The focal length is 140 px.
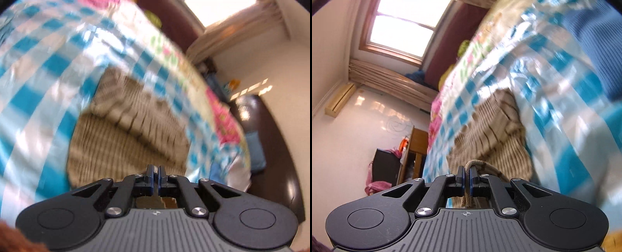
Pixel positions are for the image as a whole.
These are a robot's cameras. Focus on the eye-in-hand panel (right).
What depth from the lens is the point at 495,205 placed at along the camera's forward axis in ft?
0.208

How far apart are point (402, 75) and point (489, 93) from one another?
7.812ft

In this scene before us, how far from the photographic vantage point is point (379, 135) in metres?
1.973

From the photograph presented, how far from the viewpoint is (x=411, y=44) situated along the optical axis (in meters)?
2.075

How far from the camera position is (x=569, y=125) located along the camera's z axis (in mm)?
163

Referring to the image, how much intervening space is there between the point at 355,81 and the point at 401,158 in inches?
80.57

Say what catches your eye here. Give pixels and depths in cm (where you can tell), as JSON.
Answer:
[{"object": "window", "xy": [403, 25]}, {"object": "wooden cabinet", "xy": [417, 153], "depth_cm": 163.9}, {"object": "checked cloth", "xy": [564, 120], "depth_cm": 17.9}, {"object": "dark blue ribbed garment", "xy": [593, 48]}]

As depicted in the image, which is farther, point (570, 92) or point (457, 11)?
point (457, 11)

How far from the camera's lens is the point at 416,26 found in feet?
5.950

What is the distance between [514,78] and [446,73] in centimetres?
193.4

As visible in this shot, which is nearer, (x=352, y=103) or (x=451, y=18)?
(x=451, y=18)

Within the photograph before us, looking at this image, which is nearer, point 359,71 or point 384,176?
point 384,176

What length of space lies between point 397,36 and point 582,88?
9.254 feet

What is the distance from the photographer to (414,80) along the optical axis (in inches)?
92.05

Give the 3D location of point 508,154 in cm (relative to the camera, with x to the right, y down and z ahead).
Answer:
(8.9, 4.4, 30.4)

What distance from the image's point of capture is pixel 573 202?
0.176ft

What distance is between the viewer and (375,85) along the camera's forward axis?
224.5 centimetres

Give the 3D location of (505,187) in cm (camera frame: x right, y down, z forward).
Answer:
(2.2, 3.2, 8.0)
